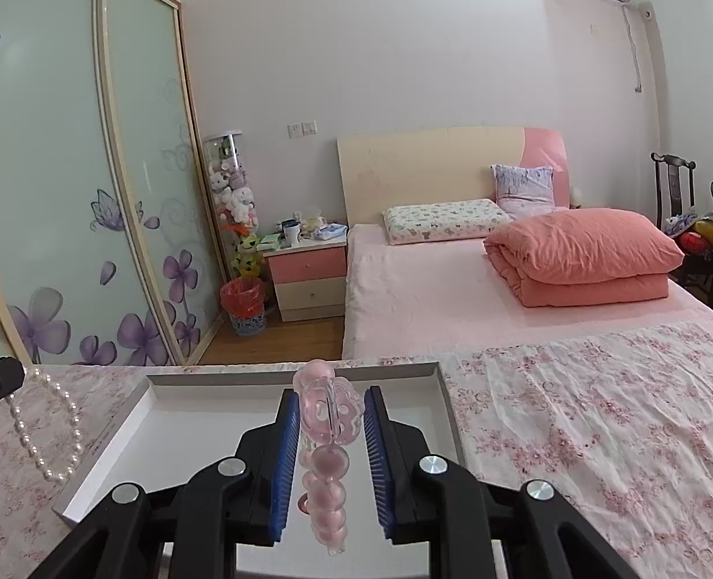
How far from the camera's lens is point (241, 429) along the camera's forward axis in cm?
31.0

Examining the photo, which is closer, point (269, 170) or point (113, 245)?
point (113, 245)

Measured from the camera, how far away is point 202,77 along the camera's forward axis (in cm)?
184.1

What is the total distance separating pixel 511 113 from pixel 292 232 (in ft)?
5.205

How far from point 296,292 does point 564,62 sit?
2399 mm

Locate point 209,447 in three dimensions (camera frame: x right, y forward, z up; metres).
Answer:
(-0.137, 0.289, -0.148)

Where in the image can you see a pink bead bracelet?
(328,477)

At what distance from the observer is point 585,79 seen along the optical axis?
5.808 ft

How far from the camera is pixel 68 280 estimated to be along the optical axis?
95.5cm

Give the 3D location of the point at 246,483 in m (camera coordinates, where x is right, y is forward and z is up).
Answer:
(-0.024, 0.068, -0.043)

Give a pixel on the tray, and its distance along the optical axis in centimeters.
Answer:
(195, 431), 30.9 centimeters

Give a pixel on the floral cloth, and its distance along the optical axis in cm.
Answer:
[592,454], 22.5 cm

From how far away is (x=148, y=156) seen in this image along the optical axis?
1476 mm

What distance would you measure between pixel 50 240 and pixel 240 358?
114.6 centimetres

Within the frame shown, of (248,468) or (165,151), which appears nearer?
(248,468)

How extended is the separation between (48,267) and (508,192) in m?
2.260

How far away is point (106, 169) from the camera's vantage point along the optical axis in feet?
3.853

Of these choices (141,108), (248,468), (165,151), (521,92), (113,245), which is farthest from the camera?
(521,92)

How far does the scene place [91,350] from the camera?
103.5 cm

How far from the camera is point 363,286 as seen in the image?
1.366 metres
